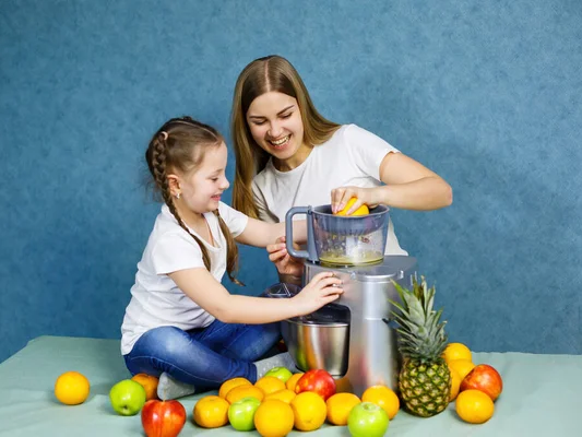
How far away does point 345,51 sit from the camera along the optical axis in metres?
2.54

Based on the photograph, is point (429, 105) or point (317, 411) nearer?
point (317, 411)

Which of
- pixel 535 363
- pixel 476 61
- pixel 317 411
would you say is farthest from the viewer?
pixel 476 61

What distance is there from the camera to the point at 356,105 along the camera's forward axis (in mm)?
2578

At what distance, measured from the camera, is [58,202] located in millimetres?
2747

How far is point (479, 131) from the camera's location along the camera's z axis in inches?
99.8

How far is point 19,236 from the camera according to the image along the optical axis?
2.79 meters

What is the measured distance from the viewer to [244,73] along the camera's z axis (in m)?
2.09

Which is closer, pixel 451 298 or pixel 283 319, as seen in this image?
pixel 283 319

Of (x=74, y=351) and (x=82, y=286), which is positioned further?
(x=82, y=286)

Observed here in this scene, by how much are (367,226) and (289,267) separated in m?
0.34

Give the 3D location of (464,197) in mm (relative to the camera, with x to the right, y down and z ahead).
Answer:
(549, -67, 2581)

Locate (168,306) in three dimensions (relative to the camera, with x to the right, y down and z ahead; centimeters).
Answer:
(-30, 21, 197)

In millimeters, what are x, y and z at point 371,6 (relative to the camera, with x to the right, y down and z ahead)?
(249, -653, 2510)

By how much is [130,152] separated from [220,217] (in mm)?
739

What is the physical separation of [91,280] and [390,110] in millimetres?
1158

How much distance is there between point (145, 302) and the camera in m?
1.97

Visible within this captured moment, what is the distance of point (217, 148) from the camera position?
6.23 ft

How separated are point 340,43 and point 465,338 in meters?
1.03

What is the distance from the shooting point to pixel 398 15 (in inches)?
98.6

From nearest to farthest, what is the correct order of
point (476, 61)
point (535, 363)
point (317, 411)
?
point (317, 411)
point (535, 363)
point (476, 61)

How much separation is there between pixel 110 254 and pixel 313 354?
1.13m

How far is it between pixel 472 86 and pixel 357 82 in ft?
1.16
